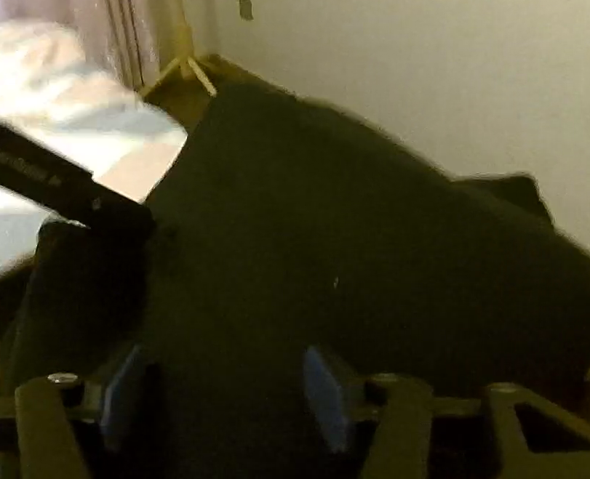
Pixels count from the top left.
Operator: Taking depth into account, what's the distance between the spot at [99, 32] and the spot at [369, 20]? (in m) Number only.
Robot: 0.97
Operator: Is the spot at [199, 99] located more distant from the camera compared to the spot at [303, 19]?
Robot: yes
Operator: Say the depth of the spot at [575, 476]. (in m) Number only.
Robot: 0.06
